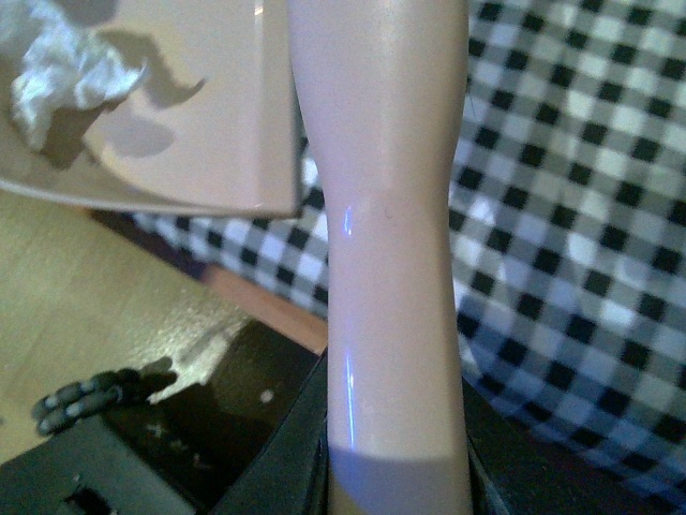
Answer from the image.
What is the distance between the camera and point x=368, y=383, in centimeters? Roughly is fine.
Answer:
roughly 7 centimeters
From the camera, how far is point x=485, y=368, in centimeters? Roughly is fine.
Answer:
roughly 19 centimeters
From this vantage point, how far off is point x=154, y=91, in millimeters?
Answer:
roughly 225 millimeters
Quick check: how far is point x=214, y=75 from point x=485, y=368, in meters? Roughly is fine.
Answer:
roughly 0.20 meters
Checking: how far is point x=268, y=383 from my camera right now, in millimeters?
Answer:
roughly 715 millimeters
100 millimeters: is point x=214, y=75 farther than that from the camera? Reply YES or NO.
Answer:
YES
